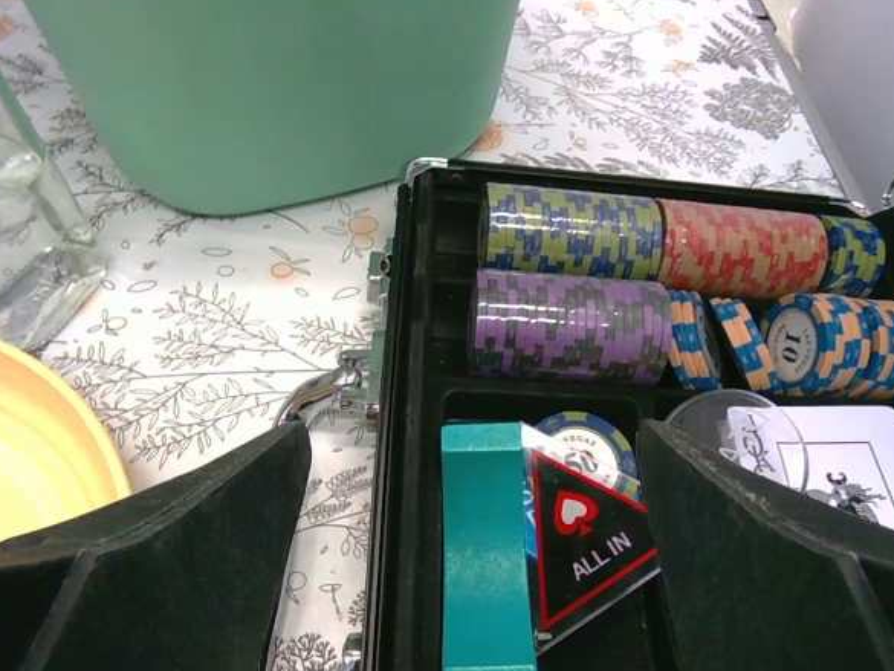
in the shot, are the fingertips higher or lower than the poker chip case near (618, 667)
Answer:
higher
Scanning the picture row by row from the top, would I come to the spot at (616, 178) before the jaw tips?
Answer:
yes
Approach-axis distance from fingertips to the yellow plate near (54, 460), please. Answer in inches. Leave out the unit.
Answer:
0.5
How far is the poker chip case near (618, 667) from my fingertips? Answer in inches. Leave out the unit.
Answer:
3.5
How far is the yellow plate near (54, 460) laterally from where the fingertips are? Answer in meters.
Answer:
left by 0.130
